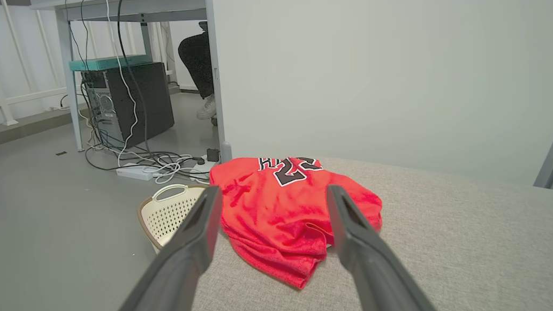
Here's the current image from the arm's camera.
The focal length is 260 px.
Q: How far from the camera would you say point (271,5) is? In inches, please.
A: 30.6
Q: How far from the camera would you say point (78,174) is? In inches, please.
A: 53.2
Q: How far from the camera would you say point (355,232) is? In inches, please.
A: 3.1
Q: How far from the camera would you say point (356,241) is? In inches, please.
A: 3.0
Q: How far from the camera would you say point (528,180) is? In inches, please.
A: 26.9
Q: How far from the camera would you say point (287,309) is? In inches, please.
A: 9.4
